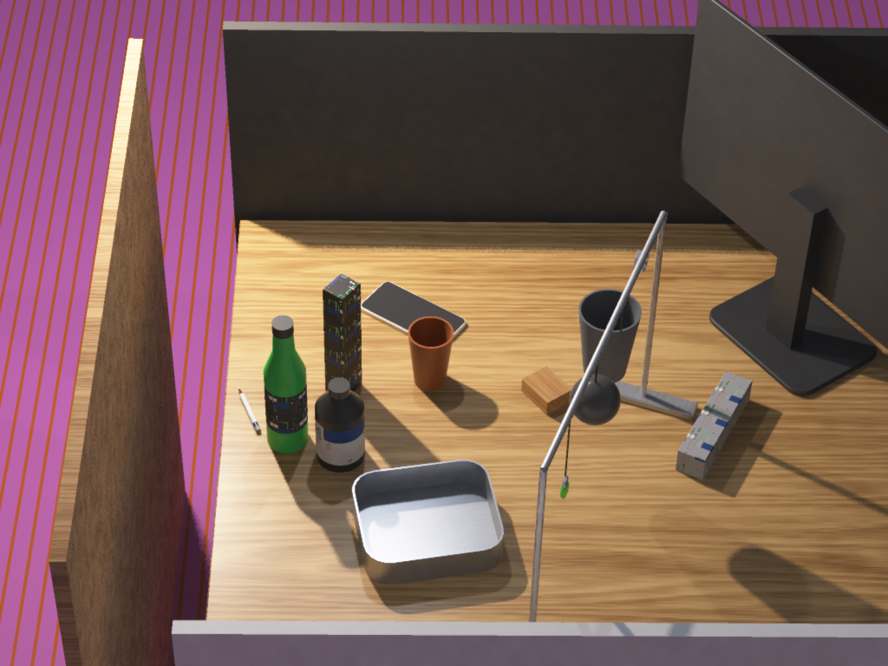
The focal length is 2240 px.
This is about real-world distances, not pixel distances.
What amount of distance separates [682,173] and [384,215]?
1.576 feet

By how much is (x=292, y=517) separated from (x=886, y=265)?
2.948 ft

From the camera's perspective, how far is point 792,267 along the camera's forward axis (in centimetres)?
326.7

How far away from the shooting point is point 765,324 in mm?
3397

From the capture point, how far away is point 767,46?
314.5 cm

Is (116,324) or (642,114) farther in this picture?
(642,114)

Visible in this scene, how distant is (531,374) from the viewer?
3291 mm

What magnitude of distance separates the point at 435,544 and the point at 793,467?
534mm

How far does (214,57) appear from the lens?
493.5 centimetres

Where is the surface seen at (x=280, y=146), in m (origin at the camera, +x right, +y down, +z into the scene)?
(-0.253, -0.290, 3.474)

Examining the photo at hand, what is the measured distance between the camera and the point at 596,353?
9.309ft

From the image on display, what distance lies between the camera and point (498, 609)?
118.46 inches

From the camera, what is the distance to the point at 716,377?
3.33 metres

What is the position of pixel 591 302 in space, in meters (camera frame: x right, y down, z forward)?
(0.199, -0.041, 3.019)

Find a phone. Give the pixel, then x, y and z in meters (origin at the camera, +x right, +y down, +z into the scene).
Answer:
(405, 308), at (-0.059, -0.038, 3.411)

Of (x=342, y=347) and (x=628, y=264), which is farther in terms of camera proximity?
(x=628, y=264)

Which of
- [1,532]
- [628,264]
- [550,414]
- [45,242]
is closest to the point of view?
[550,414]

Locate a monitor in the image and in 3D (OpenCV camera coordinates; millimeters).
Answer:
[790,200], at (495, -189, 3204)

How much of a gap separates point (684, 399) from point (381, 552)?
52.6 cm
